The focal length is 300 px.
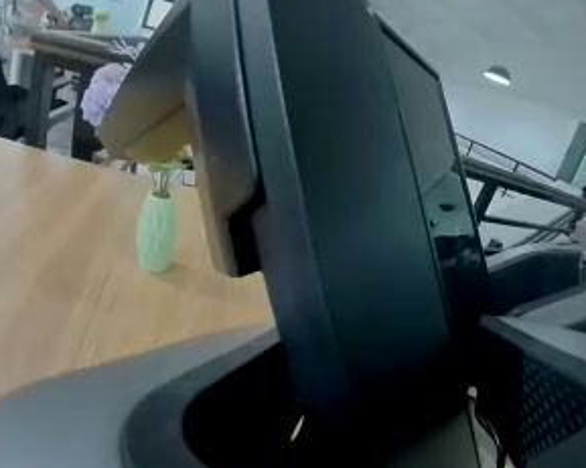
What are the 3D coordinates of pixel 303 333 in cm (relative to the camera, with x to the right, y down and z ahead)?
(0.2, 2.7, 8.6)

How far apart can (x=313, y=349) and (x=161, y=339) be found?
1.250 ft

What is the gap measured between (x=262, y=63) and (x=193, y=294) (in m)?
0.457

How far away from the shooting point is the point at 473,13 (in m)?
3.380

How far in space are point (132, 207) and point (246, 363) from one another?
0.631m

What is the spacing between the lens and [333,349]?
0.268 feet

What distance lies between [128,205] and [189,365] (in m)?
0.633

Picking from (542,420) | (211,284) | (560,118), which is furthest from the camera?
(560,118)

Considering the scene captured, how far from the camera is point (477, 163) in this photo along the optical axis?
99.4cm

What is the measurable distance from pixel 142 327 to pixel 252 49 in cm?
42.2

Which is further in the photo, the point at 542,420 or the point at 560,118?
the point at 560,118

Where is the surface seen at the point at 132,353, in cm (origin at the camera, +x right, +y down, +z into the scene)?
(-19.8, 14.7, 37.7)

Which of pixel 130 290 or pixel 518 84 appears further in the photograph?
pixel 518 84

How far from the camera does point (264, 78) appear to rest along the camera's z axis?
78mm

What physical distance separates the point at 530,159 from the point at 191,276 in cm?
654.0

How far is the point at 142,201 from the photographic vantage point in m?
0.665

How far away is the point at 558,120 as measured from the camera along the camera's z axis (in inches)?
163.95

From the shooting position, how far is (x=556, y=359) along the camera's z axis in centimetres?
6.3

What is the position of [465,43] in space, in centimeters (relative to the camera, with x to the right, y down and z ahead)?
(297.9, -346.1, 423.2)

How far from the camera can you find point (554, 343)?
0.222 ft

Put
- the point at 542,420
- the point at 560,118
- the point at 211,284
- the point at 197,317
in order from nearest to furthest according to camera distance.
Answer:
1. the point at 542,420
2. the point at 197,317
3. the point at 211,284
4. the point at 560,118

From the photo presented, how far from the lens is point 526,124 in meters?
4.592

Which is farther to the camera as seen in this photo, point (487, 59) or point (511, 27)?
point (487, 59)
